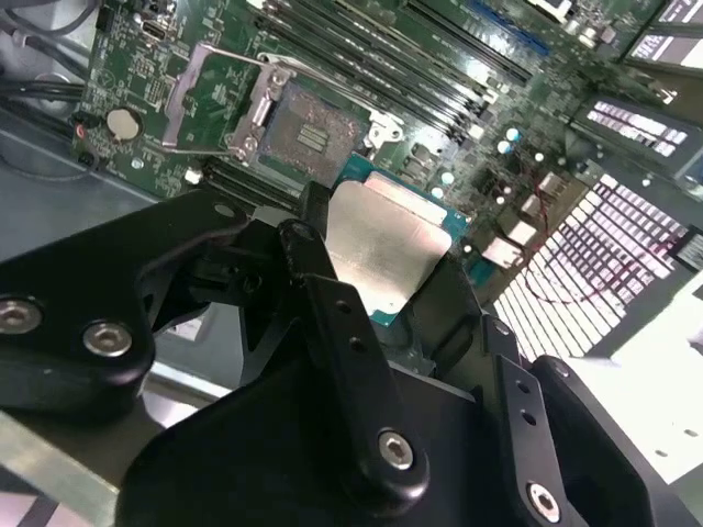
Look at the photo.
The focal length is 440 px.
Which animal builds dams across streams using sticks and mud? The beaver
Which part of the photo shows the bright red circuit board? The circuit board is green, not red.
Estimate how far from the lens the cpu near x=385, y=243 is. Approx. 14.3 cm
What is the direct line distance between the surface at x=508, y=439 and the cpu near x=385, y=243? Approx. 7.8 cm
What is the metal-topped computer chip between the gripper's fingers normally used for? It is a processor, used to run a computer's instructions and calculations.
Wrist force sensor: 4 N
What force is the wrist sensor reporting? The wrist sensor is reporting a force of 4 N.
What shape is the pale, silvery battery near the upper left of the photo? The battery is round, like a flat disc.
